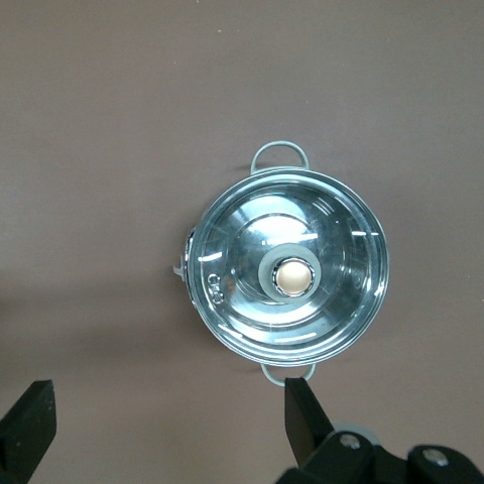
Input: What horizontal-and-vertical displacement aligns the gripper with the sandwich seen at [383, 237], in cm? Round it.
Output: I can't find the sandwich in this picture.
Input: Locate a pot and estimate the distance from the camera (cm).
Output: [289, 267], 42cm
